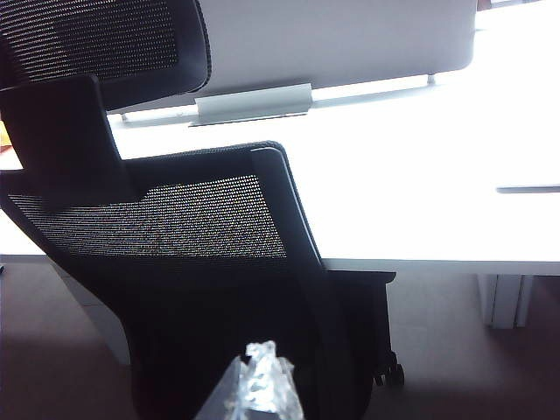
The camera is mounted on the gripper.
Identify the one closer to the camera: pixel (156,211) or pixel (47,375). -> Pixel (156,211), it seems.
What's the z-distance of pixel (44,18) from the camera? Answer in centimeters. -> Depth: 43.5 cm.
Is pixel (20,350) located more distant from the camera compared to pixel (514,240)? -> Yes
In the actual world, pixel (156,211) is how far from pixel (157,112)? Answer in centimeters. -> I get 99.1 cm.
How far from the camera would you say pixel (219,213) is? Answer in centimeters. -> That's 49.2 cm.
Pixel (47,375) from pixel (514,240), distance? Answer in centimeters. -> About 164.1 cm.
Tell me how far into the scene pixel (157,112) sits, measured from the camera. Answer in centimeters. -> About 138.7 cm.
